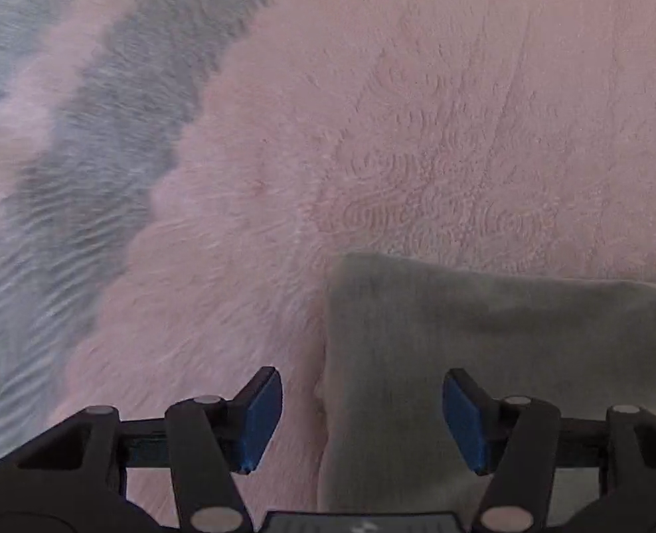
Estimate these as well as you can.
I want the one farther from the camera, the spot at pixel 609,257 or the spot at pixel 301,364.
spot at pixel 609,257
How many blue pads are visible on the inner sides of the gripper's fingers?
Two
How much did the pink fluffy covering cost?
The photo doesn't show its price, so I can't tell.
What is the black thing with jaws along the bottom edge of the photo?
A robot gripper
does the fluffy pink bedspread at 505,68 sit closer to the lens than the spot at pixel 212,342 does
Return a boolean.
False
Find the distance between the spot at pixel 58,370 and the camera. I need it in mm.
194
quick q: the spot at pixel 179,45 under 100 millimeters from the cam? Return a boolean.
False
